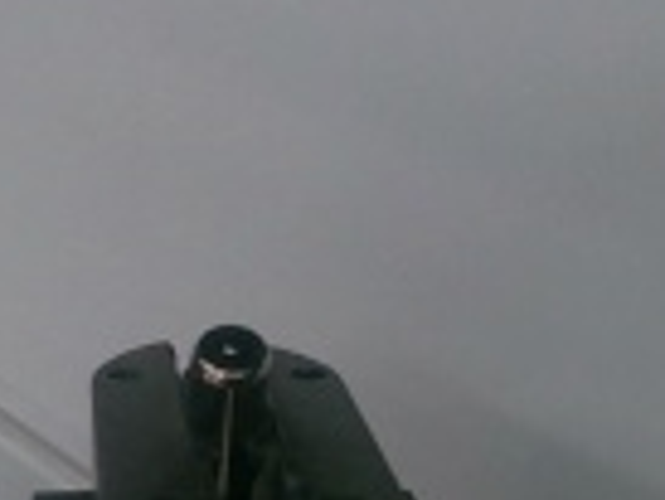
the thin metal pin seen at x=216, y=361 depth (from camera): 10.0cm
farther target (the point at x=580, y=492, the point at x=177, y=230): The point at x=177, y=230
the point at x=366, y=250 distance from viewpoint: 15.7cm
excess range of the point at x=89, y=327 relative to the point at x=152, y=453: 7.1cm
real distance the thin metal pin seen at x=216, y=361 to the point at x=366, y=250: 6.0cm
